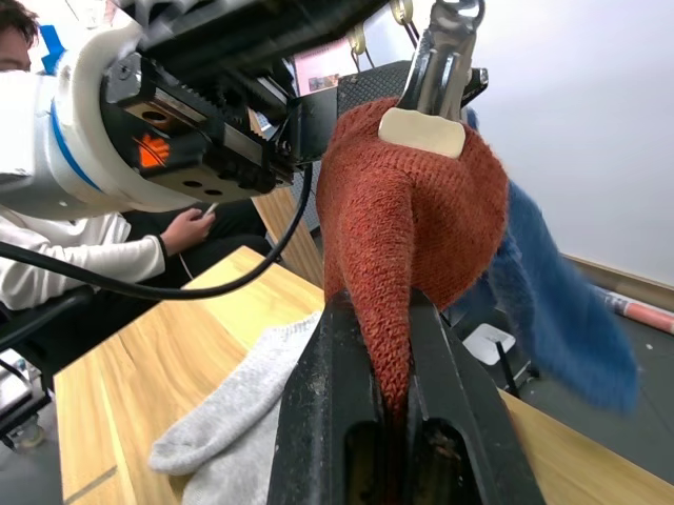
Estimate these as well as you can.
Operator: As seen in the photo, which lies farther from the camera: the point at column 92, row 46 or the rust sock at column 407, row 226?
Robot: the point at column 92, row 46
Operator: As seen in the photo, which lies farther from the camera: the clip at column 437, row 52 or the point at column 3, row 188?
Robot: the point at column 3, row 188
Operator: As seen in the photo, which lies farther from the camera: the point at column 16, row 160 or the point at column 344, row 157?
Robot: the point at column 16, row 160
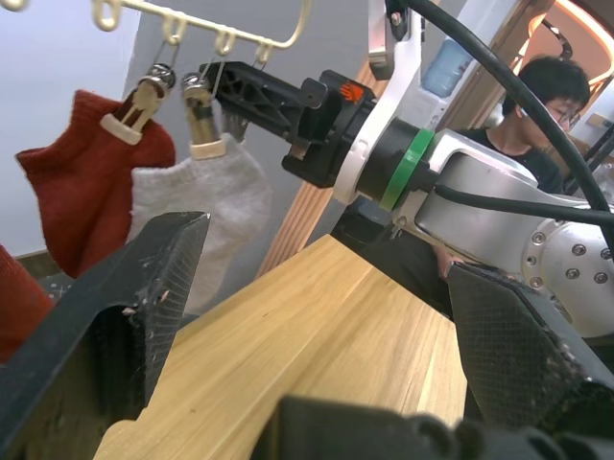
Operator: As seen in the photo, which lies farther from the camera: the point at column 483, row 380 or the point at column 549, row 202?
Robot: the point at column 549, row 202
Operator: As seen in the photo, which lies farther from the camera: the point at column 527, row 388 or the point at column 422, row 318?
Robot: the point at column 422, row 318
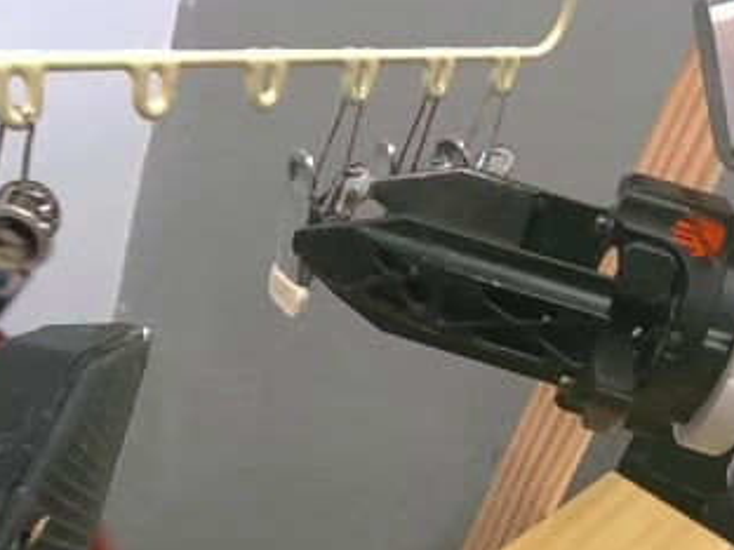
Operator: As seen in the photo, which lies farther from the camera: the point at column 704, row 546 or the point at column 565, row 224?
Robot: the point at column 704, row 546
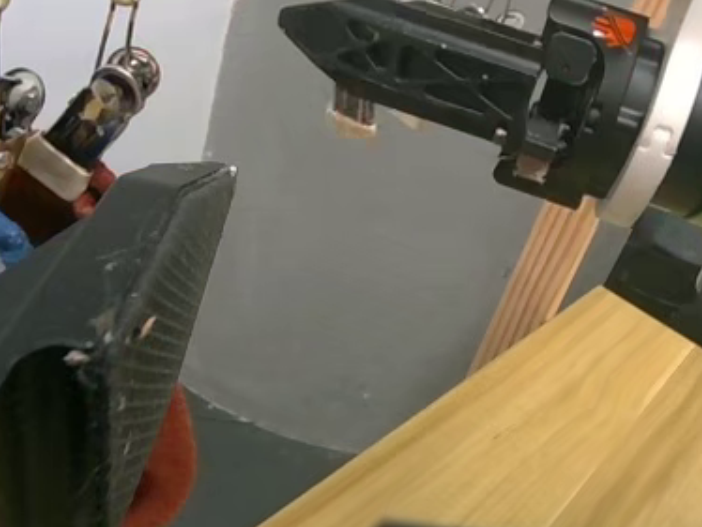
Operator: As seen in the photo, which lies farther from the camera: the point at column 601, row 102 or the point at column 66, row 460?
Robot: the point at column 601, row 102
